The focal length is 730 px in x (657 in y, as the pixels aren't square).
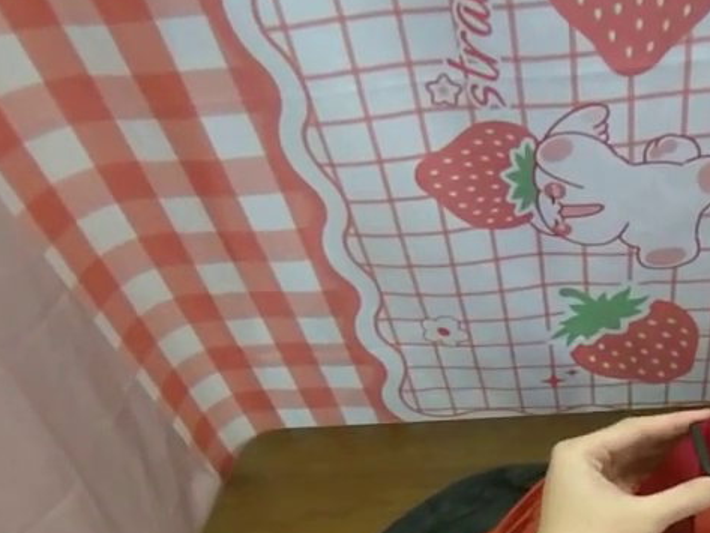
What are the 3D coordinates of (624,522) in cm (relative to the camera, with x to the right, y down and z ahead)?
(14.4, 15.3, 36.1)

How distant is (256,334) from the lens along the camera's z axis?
2.615ft

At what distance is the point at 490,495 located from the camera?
71.7 centimetres

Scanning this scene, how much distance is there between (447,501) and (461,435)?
145 millimetres

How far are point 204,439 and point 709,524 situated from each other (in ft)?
1.790

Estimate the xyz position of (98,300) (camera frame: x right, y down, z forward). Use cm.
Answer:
(-22.2, 3.8, 71.0)

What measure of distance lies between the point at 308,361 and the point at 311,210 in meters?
0.216

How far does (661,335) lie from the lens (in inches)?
26.54

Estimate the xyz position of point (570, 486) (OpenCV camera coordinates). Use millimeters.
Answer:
(120, 137, 386)

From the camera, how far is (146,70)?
61.9 centimetres

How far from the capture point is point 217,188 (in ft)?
2.222

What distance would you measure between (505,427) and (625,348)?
0.209 m

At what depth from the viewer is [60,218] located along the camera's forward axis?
26.64 inches

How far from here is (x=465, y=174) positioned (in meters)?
0.615

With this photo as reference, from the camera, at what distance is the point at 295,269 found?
0.724 metres

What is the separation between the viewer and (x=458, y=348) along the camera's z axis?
74.5 cm
